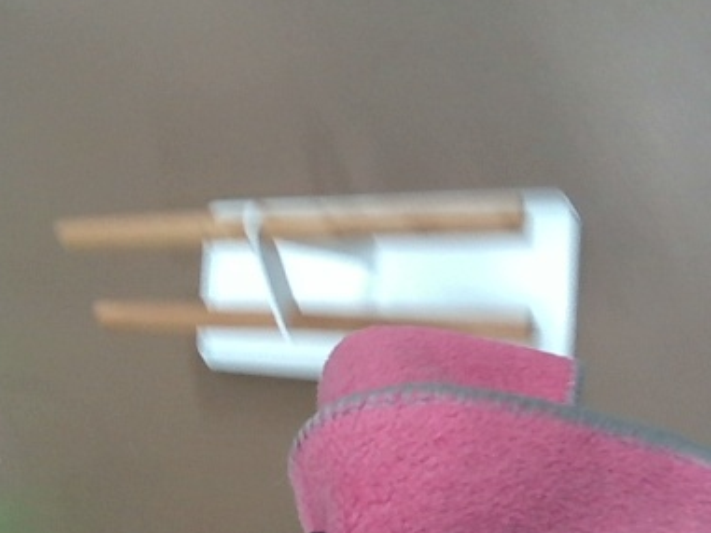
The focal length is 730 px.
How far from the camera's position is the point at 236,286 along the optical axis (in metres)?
0.475

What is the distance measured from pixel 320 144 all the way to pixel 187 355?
0.552ft

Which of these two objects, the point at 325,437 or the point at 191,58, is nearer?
the point at 325,437

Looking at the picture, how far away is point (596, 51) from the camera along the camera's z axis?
0.402 m

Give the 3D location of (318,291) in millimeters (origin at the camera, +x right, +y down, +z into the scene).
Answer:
(-23, 16, 449)

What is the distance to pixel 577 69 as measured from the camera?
40.5 cm

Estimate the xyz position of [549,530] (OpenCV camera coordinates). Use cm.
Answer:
(4.1, 5.5, 14.5)

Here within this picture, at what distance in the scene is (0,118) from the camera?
0.608 m

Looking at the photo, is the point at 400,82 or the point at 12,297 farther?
the point at 12,297

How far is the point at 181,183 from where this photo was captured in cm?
51.7

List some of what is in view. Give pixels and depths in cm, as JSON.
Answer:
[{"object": "cloth", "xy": [534, 500], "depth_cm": 14.6}, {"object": "white tray", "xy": [553, 248], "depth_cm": 39.2}]

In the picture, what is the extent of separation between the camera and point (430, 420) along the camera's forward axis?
0.512ft

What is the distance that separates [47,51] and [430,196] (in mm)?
350

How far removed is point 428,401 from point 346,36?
36.1cm

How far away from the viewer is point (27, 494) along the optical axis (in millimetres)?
546

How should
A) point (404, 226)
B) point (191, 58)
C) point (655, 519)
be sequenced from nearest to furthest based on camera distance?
point (655, 519), point (404, 226), point (191, 58)

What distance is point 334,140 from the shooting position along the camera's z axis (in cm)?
46.7

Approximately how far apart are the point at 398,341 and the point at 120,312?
243 millimetres
